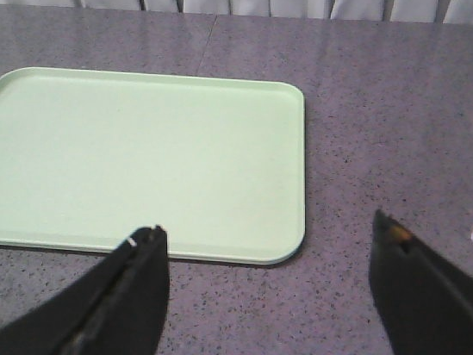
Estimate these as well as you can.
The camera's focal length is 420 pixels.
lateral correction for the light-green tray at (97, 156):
Left.
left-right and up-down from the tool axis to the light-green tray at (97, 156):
16.8 cm left; 9.8 cm down.
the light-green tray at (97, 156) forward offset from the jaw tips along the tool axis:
29.9 cm.
